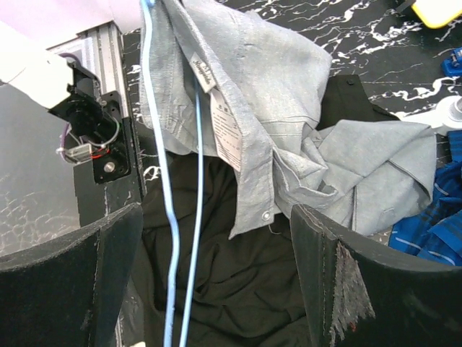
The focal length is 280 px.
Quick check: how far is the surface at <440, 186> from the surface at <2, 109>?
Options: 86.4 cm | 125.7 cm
86.4 cm
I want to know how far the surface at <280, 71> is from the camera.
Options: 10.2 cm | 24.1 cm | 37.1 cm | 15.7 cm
37.1 cm
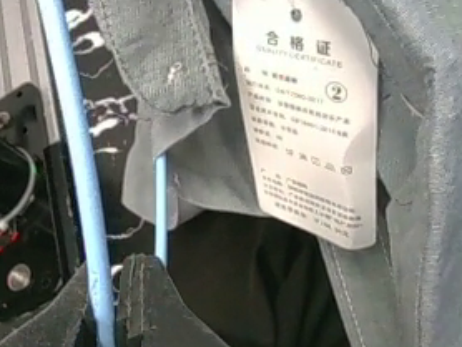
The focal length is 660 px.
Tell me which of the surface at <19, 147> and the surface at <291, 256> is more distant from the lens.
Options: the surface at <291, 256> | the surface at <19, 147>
the surface at <19, 147>
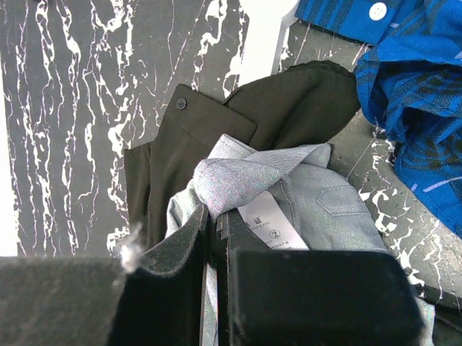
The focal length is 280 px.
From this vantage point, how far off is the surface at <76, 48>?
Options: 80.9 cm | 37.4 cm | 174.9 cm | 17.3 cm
37.4 cm
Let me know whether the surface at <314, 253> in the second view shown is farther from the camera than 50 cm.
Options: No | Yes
No
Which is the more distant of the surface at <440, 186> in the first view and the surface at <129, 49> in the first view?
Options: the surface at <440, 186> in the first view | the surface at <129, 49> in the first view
the surface at <129, 49> in the first view
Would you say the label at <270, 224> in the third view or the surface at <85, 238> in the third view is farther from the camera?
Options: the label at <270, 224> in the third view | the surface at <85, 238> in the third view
the surface at <85, 238> in the third view
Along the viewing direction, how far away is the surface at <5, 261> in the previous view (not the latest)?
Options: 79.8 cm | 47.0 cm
47.0 cm
